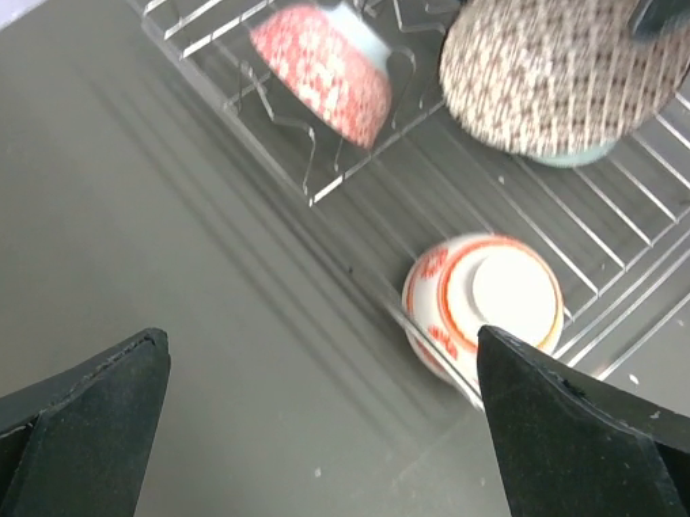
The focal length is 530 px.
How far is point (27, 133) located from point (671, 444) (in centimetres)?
50.3

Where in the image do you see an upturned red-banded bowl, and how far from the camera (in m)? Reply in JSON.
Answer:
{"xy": [486, 299], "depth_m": 0.336}

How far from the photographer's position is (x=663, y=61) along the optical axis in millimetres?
258

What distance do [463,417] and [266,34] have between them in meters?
0.30

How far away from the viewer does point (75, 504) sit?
0.299 feet

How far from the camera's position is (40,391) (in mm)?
94

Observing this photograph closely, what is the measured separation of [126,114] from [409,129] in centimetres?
24.4

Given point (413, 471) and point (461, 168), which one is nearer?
point (413, 471)

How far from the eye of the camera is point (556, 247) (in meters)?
0.44

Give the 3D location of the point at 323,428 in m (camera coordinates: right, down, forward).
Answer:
(-0.016, 0.126, 0.389)

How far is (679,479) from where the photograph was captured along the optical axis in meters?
0.07

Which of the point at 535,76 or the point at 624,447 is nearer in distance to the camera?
the point at 624,447

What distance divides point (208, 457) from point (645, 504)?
35.4 cm

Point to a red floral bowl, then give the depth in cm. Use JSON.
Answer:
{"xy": [323, 68], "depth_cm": 33.3}

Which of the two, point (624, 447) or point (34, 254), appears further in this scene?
point (34, 254)

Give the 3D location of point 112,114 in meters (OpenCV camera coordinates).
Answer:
(-0.202, -0.125, 0.450)

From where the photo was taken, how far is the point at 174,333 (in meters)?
0.40

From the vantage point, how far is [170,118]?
1.481ft

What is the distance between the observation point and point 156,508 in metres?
0.36
